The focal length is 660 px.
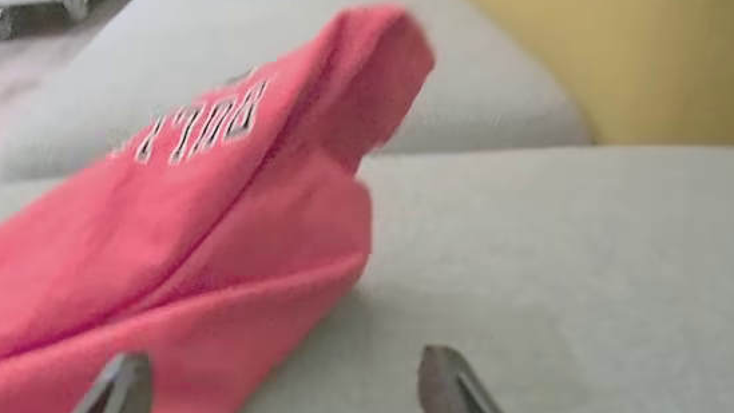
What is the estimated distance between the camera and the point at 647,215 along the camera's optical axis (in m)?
0.354

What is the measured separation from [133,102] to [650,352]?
508 millimetres

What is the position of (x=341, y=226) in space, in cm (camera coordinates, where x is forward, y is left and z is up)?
(21.9, 0.9, -0.7)

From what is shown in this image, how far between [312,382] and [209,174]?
0.080m

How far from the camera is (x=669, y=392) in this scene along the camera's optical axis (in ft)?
0.751

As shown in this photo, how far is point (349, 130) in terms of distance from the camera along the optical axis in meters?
0.227

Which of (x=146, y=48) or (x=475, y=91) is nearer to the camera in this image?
(x=475, y=91)

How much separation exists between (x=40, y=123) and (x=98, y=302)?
484 mm

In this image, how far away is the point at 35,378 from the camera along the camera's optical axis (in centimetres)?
16.2

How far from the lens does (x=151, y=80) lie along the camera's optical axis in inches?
25.28

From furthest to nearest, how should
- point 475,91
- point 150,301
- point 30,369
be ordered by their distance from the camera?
point 475,91, point 150,301, point 30,369

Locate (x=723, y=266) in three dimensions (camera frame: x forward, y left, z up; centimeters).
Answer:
(30.9, -15.5, -2.8)

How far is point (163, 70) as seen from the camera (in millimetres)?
662

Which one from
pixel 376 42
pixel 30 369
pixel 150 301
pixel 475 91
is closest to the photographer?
pixel 30 369

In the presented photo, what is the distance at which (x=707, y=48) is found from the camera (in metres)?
0.564

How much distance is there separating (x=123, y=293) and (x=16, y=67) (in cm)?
221.5

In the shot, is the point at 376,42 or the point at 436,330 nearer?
the point at 376,42

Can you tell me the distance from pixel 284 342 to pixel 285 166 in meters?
0.057

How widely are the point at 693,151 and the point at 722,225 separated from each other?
0.135 meters

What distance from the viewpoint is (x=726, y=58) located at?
0.561 meters

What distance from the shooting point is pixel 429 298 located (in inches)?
10.76

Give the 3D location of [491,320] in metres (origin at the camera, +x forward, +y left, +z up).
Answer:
(0.261, -0.048, -0.044)

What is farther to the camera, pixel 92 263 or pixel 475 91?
pixel 475 91
